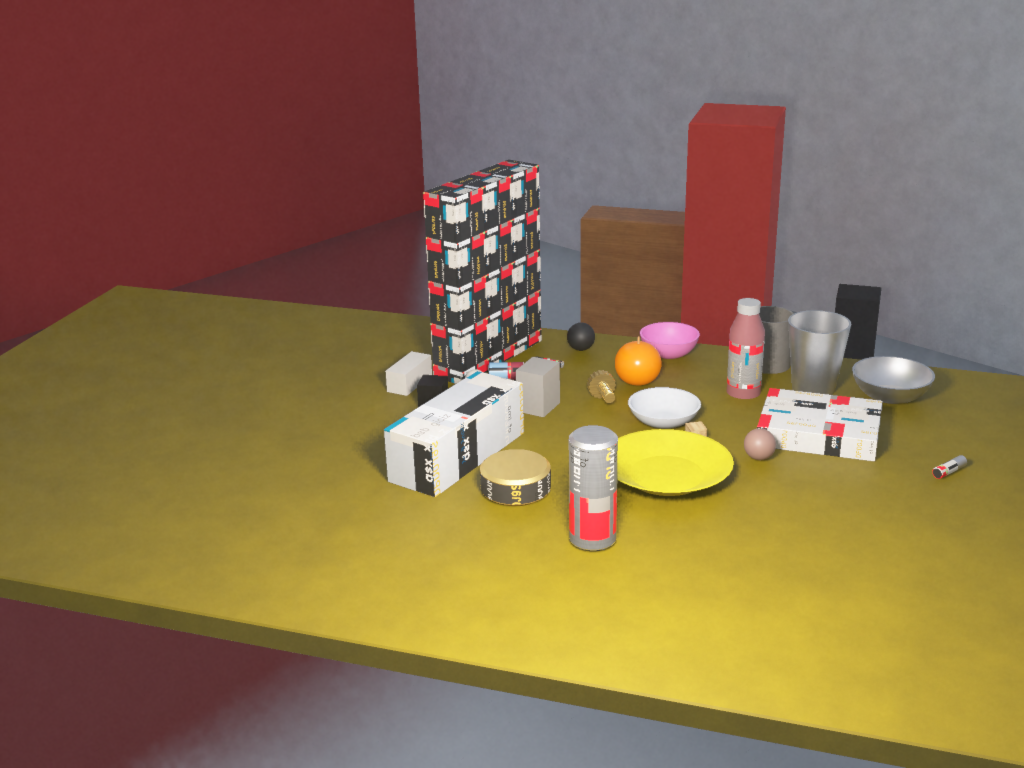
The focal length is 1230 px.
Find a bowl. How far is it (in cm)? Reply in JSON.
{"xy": [664, 407], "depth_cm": 167.4}
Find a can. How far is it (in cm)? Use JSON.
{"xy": [515, 477], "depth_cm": 145.1}
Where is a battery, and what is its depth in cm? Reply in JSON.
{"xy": [505, 369], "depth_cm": 176.2}
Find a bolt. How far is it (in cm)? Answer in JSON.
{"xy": [602, 385], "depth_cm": 169.5}
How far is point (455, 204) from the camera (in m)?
1.65
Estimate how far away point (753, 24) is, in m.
4.17
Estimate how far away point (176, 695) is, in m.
2.60
